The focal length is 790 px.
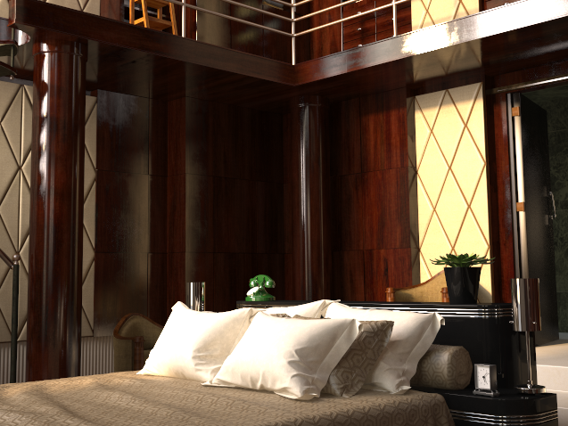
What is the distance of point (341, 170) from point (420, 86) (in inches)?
37.1

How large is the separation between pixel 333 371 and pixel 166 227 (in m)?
3.76

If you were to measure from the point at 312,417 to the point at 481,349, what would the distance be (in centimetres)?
94

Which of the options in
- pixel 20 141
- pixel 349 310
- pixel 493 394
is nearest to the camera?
pixel 493 394

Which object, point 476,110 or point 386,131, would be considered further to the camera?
point 386,131

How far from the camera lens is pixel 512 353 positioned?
2.96m

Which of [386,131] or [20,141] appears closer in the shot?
[20,141]

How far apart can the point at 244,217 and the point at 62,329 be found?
2.26 m

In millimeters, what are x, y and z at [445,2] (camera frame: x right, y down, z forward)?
(1207, -1576, 5836)

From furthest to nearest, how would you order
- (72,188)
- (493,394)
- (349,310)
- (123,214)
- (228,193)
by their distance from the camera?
1. (228,193)
2. (123,214)
3. (72,188)
4. (349,310)
5. (493,394)

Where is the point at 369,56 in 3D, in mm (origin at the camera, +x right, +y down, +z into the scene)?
(587, -1074, 5379)

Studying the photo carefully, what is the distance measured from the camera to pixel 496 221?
18.3 ft

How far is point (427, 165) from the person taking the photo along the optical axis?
5.89 m

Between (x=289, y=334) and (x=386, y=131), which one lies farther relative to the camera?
(x=386, y=131)

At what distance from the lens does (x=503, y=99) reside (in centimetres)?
560

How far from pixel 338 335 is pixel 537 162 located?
366 cm

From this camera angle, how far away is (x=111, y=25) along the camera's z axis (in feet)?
15.8

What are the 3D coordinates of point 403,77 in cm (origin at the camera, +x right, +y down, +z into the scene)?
(86, -98, 566)

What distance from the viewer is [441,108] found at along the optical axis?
582cm

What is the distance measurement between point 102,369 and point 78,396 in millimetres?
3175

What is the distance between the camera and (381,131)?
611 centimetres

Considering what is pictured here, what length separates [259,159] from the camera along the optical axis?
6.70 meters

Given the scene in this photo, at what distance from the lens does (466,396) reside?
2.72 meters
